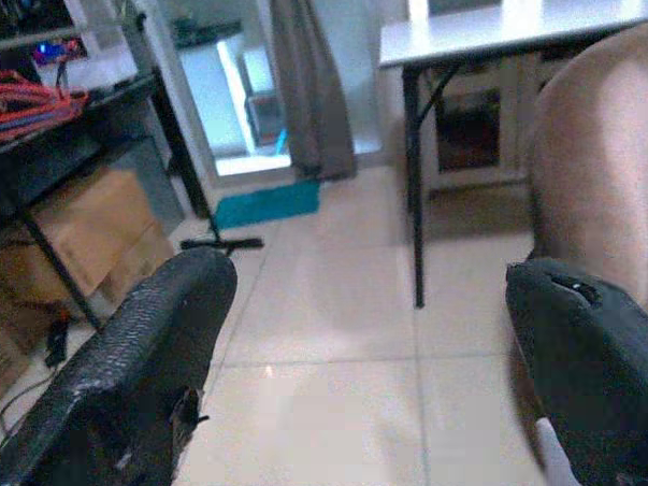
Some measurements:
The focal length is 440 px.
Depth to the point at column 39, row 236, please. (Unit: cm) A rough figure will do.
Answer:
102 cm
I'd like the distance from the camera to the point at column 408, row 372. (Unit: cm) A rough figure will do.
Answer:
110 cm
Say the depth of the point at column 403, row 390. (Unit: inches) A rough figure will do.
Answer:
42 in
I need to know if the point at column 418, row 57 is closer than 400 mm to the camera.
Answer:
no
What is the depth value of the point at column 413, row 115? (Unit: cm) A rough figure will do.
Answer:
100 cm
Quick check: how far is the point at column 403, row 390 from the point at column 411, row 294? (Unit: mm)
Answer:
345 mm
